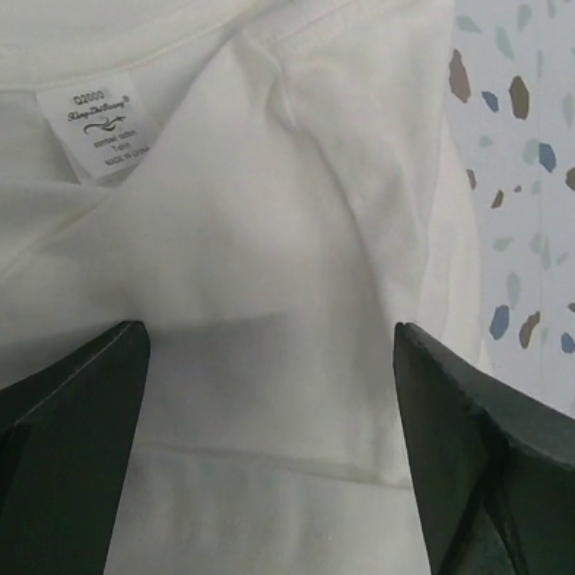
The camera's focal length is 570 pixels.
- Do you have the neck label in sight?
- yes
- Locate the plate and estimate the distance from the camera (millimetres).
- no plate in view
